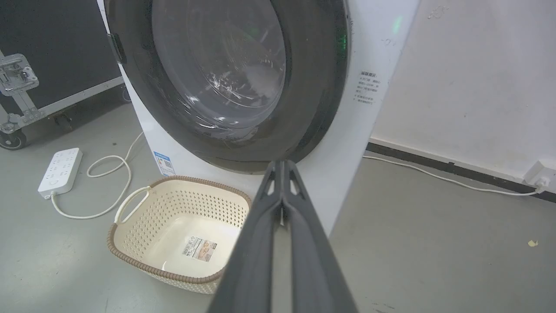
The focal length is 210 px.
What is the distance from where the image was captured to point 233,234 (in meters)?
0.617

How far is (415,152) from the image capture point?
2.843 ft

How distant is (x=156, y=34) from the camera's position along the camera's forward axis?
0.421 metres

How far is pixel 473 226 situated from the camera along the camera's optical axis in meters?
0.668

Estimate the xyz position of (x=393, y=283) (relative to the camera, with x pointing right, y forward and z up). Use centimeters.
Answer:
(30.5, 53.7, -33.4)

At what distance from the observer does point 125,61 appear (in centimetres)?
45.4

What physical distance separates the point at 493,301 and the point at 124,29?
106.8 cm

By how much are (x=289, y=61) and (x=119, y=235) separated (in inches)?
20.55

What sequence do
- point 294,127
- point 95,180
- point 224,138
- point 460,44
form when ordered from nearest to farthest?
1. point 294,127
2. point 224,138
3. point 460,44
4. point 95,180

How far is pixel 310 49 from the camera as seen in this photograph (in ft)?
0.921

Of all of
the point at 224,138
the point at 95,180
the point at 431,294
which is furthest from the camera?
the point at 95,180

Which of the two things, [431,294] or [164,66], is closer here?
[164,66]

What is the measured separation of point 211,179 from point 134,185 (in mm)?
340

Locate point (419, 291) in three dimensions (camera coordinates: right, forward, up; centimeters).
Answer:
(36.8, 52.3, -35.0)

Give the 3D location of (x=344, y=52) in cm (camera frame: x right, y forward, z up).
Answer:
(8.5, 26.0, 12.7)

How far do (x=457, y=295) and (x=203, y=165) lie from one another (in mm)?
753

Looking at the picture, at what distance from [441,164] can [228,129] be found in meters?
0.870

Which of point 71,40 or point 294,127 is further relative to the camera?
point 71,40

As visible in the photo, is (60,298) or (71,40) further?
(71,40)

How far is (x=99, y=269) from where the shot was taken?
53.3 cm

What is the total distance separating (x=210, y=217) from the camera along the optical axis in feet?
2.117

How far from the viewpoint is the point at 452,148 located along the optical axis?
31.43 inches

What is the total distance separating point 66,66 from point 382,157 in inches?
55.81
